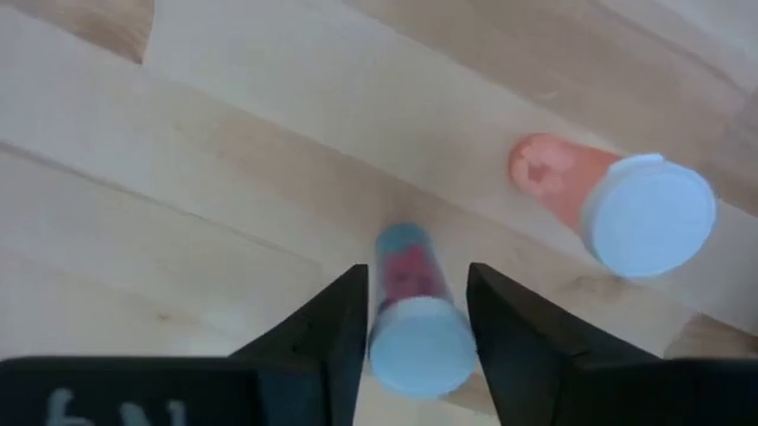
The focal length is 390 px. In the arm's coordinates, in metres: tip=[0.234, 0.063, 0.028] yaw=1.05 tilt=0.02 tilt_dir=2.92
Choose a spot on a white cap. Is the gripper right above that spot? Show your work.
White cap: pixel (385, 343)
Where the gripper would land: (421, 278)
Error right in the image ≈ -0.010 m
Error up in the image ≈ -0.001 m
Image right, in the arm's axes = (cos(yaw), sin(yaw)) = (cos(1.05), sin(1.05)) = (0.498, 0.867)
Image up, in the arm's axes = (-sin(yaw), cos(yaw)) = (-0.867, 0.498)
Move = error right × image right + error up × image up = -0.010 × (0.498, 0.867) + (-0.001) × (-0.867, 0.498) = (-0.004, -0.009) m
Target = tip + move = (0.234, 0.063) + (-0.004, -0.009) = (0.230, 0.054) m
Distance to move = √((-0.004)² + (-0.009)²) = 0.010 m
Lined up (within 0.02 m)? 0.010 < 0.02, so yes
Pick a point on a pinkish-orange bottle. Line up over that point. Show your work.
Pinkish-orange bottle: pixel (616, 202)
Where the gripper would land: (421, 278)
Error right in the image ≈ 0.040 m
Error up in the image ≈ 0.029 m
Image right, in the arm's axes = (cos(yaw), sin(yaw)) = (cos(1.05), sin(1.05)) = (0.498, 0.867)
Image up, in the arm's axes = (-sin(yaw), cos(yaw)) = (-0.867, 0.498)
Move = error right × image right + error up × image up = 0.040 × (0.498, 0.867) + 0.029 × (-0.867, 0.498) = (-0.005, 0.049) m
Target = tip + move = (0.234, 0.063) + (-0.005, 0.049) = (0.229, 0.112) m
Distance to move = √((-0.005)² + 0.049²) = 0.049 m
Lined up already (within 0.02 m)? 0.049 ≥ 0.02, so no
